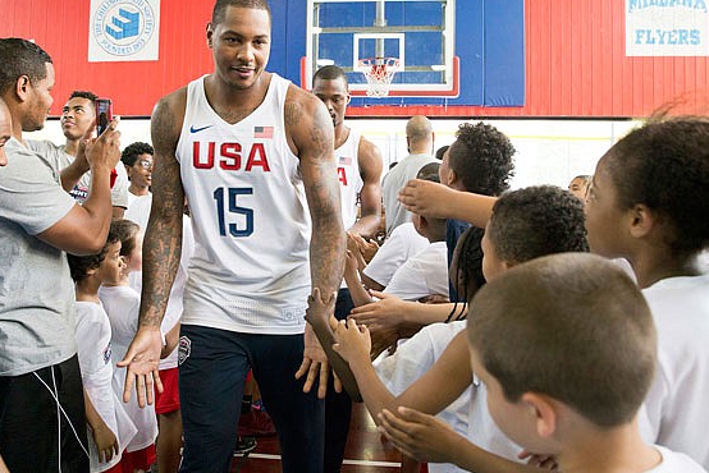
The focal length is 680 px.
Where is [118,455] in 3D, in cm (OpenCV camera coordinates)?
(-93, 87, 270)

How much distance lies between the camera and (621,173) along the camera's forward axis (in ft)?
4.76

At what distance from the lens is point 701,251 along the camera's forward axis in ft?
4.60

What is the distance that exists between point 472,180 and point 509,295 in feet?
4.60

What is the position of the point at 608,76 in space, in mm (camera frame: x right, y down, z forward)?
(3870, -2447, 10374)

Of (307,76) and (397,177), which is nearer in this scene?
(397,177)

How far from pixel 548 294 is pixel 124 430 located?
2.40 metres

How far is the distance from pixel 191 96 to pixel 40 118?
59cm

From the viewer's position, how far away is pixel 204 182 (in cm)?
236

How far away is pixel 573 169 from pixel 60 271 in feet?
31.4

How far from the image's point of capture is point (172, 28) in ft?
37.2

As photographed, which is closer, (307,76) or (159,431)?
(159,431)

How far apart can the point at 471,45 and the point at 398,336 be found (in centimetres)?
880

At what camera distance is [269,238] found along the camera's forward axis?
2373 millimetres

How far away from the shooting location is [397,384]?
1970mm

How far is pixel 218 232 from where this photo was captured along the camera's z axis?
93.5 inches

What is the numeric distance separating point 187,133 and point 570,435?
1.72 metres

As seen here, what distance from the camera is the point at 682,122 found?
1466mm

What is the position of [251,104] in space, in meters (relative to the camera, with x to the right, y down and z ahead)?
(-0.36, -0.47, 2.41)

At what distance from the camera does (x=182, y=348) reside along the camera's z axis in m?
2.34

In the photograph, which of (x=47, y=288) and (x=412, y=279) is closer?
(x=47, y=288)

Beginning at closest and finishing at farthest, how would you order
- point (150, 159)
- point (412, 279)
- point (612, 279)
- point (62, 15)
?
1. point (612, 279)
2. point (412, 279)
3. point (150, 159)
4. point (62, 15)

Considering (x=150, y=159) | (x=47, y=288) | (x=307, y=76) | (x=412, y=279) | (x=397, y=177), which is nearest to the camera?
(x=47, y=288)
